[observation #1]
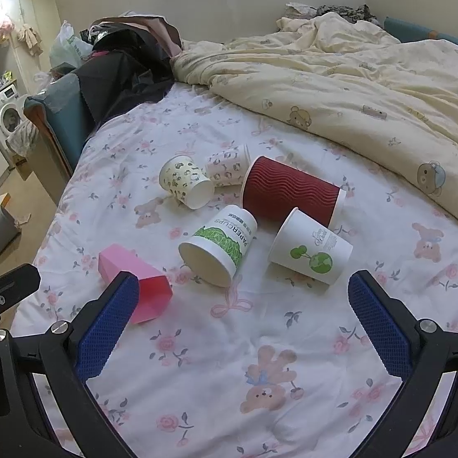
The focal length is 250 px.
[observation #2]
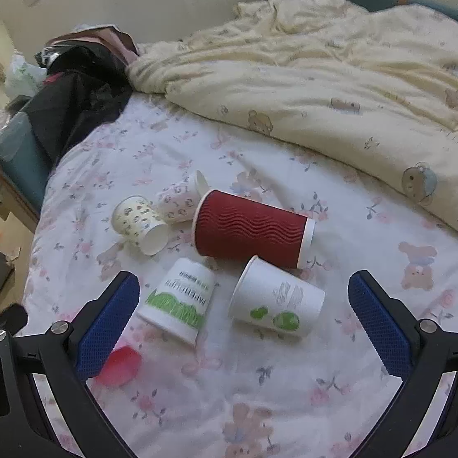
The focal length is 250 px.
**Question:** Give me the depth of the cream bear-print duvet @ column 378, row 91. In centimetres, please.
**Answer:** I'd estimate 39.1cm.

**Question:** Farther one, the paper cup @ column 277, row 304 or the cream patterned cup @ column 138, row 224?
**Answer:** The cream patterned cup is the farther one.

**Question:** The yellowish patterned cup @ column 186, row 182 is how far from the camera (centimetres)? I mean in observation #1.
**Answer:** I'd say 36.6cm.

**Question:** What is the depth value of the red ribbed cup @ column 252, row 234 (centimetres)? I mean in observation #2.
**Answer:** Approximately 27.2cm.

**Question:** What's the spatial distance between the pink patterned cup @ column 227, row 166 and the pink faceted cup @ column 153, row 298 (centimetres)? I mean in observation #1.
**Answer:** ~22.5cm

